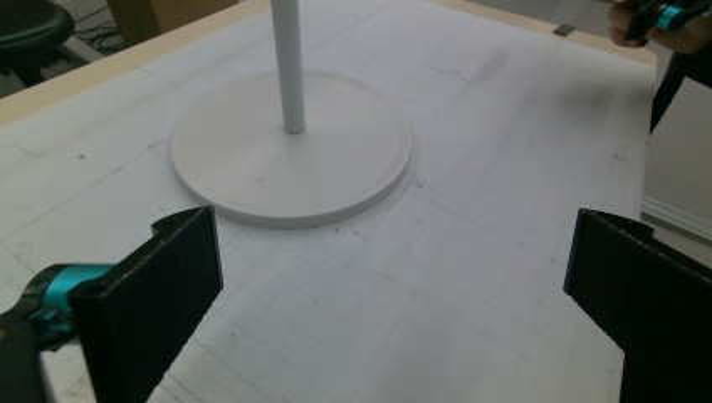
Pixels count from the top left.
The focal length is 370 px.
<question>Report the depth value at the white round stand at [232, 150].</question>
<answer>It's about 300mm away.</answer>
